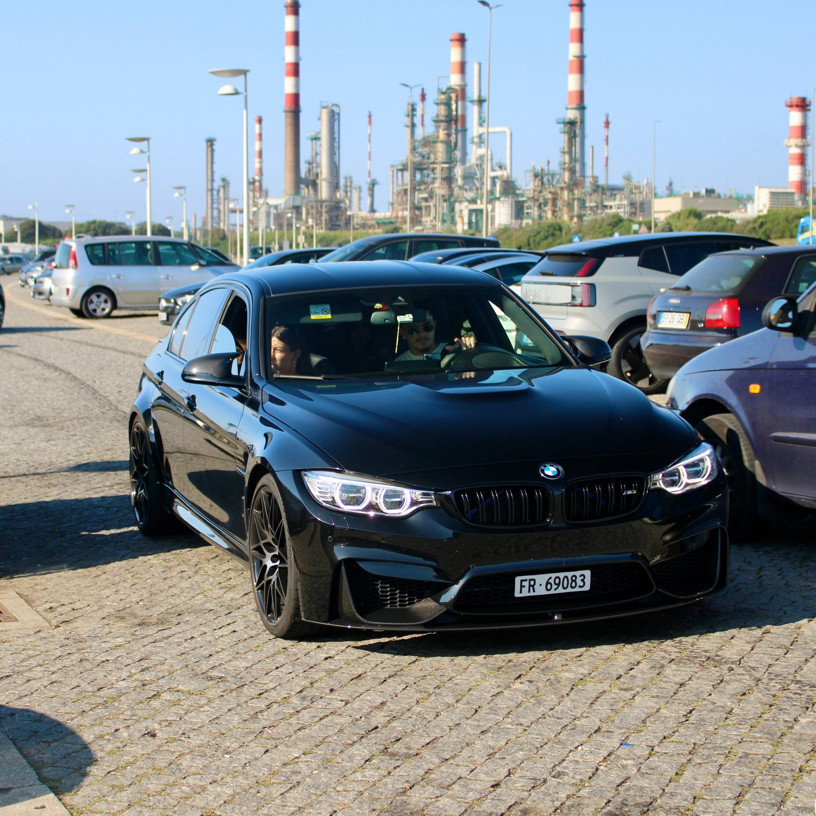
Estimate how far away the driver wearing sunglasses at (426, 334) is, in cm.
615.6
